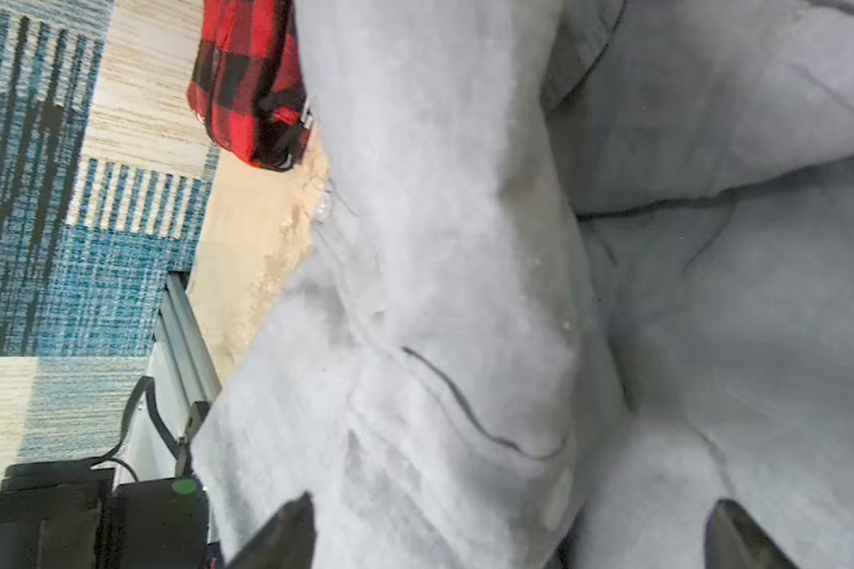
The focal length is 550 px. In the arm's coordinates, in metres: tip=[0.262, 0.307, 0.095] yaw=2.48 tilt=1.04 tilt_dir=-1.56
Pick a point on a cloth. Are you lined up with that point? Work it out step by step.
Cloth: at (246, 89)
Where the gripper would land if lowered straight down: (698, 487)
Error right in the image ≈ -0.289 m
Error up in the image ≈ 0.207 m
Image right, in the arm's axes = (cos(yaw), sin(yaw)) = (cos(2.48), sin(2.48)) = (-0.789, 0.614)
Image up, in the arm's axes = (-sin(yaw), cos(yaw)) = (-0.614, -0.789)
Move = error right × image right + error up × image up = -0.289 × (-0.789, 0.614) + 0.207 × (-0.614, -0.789) = (0.101, -0.341) m
Goal = tip + move = (0.262, 0.307) + (0.101, -0.341) = (0.363, -0.034) m
Distance to move = √(0.101² + (-0.341)²) = 0.356 m
Lined up (within 0.02 m)? 0.356 ≥ 0.02, so no
